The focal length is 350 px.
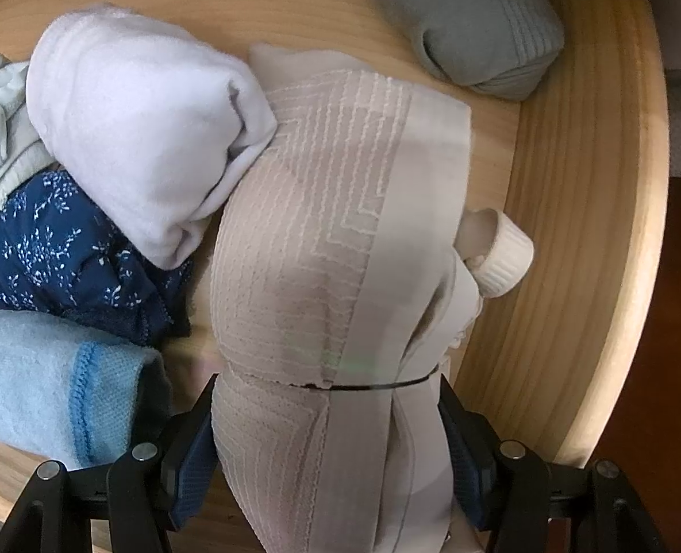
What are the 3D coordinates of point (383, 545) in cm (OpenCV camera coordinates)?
(1.2, 7.0, 7.2)

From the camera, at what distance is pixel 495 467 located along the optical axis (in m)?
0.071

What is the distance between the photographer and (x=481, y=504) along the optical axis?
0.215 feet

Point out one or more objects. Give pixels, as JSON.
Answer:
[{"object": "rolled sock", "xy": [466, 3]}, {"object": "textured undergarment", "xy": [328, 244]}]

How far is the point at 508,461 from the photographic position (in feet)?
0.232

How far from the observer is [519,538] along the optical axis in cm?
4.8

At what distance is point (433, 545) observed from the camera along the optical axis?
7.2 centimetres

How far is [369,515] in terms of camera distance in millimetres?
71

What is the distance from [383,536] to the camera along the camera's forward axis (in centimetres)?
7.3

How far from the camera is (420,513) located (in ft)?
0.245
